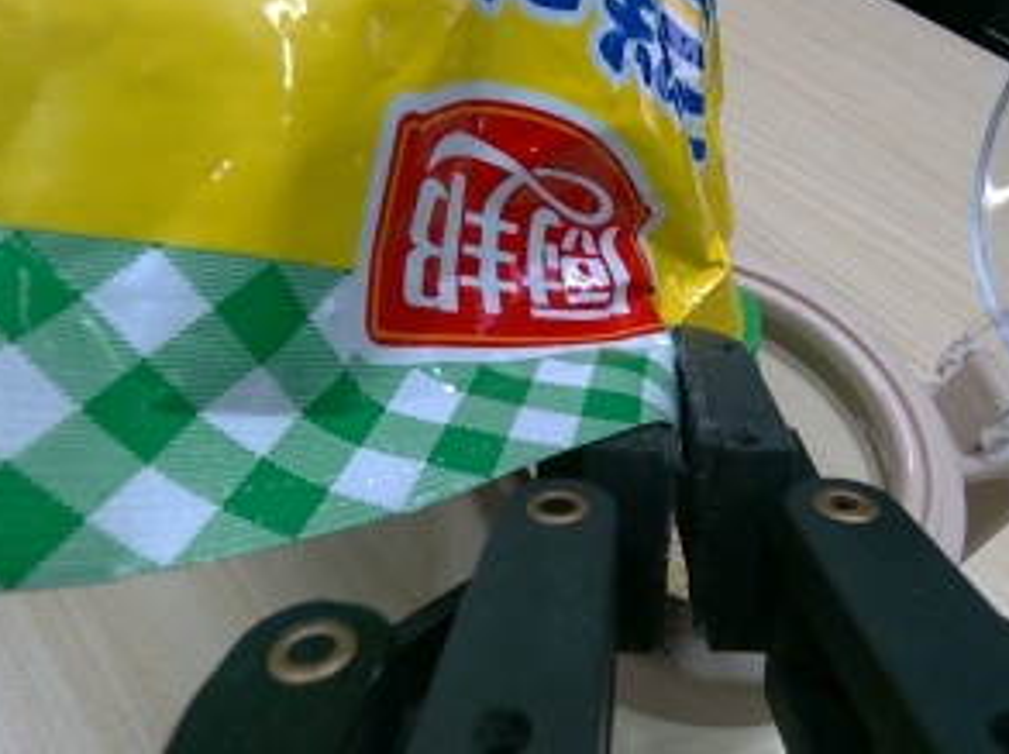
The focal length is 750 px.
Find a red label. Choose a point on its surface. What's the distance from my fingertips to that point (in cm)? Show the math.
Where the fingertips would meet: pixel (653, 398), depth: about 11.2 cm
Red label: pixel (507, 263), depth: about 8.3 cm
Ahead = object depth - fingertip depth = 8.3 - 11.2 = -2.9 cm
Right of the fingertips: about -1.8 cm
Down from the fingertips: about -1.7 cm
Straight-line distance = sqrt(ahead^2 + right^2 + down^2) = sqrt((-2.9)^2 + (-1.8)^2 + (-1.7)^2) = 3.8 cm
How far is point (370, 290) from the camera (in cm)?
8.3
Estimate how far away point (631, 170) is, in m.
0.090
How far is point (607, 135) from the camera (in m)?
0.087
